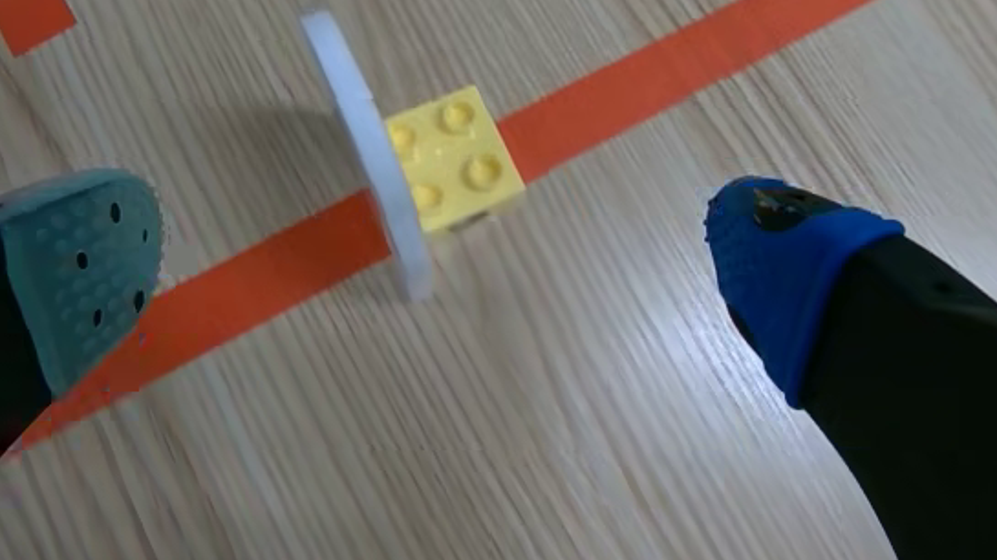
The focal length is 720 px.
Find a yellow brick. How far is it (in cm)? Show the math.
Pixel: (452, 158)
Edge pixels: (432, 101), (476, 214)
Apparent size = √((476 − 432)² + (214 − 101)²) = 121 px
Actual size ≈ 3.3 cm
Depth = focal length × actual size ÷ apparent size = 720 × 3.3 ÷ 121 = 19.6 cm
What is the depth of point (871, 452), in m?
0.084
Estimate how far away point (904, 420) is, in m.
0.078
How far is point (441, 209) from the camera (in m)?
0.185
